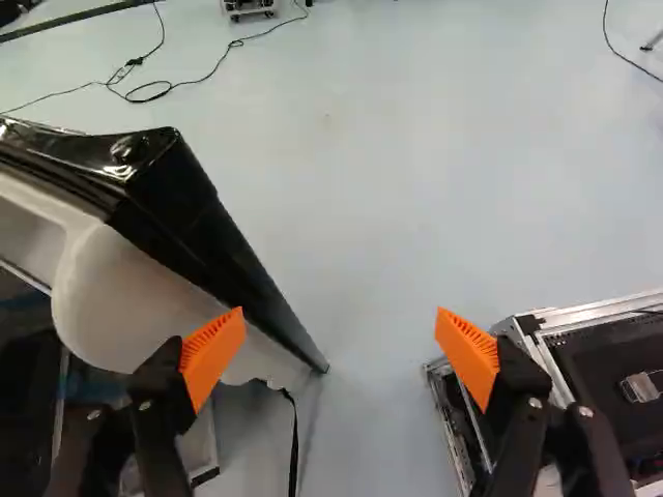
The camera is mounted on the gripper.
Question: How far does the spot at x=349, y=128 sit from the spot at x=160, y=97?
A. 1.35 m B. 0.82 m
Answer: A

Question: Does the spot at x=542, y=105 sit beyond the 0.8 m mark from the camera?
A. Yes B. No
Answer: A

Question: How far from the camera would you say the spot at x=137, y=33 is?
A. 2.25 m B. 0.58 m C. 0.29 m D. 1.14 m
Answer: A

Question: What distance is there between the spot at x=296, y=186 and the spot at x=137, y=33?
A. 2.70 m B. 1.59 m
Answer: A

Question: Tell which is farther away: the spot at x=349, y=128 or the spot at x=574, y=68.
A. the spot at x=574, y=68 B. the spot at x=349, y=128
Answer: A

